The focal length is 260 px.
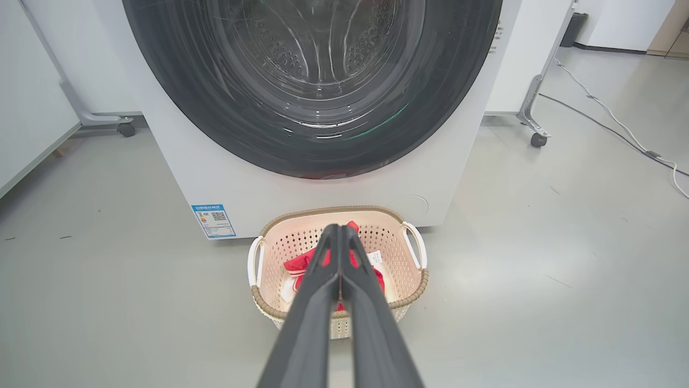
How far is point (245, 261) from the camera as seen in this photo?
1.976ft

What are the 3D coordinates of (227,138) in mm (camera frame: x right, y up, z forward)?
(-184, 111, 412)

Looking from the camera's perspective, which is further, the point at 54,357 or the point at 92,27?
the point at 92,27

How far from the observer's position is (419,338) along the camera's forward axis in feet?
1.59

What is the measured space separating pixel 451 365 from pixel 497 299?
181mm

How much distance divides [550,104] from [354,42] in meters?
1.52

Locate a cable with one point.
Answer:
(611, 113)

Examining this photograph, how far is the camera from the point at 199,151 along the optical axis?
45.5 cm

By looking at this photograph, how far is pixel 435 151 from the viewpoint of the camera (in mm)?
500

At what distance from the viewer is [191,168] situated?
1.569 feet

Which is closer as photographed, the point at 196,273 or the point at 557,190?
the point at 196,273

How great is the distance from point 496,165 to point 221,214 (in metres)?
0.89

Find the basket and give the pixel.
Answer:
[414, 291]

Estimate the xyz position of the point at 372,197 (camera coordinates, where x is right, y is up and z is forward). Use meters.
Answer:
(0.059, 0.024, 0.565)

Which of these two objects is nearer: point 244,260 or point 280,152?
point 280,152

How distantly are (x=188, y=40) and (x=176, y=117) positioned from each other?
0.12 metres

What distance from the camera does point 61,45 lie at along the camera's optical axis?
2.608ft

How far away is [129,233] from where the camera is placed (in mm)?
655

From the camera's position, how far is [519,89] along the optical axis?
1.03 metres
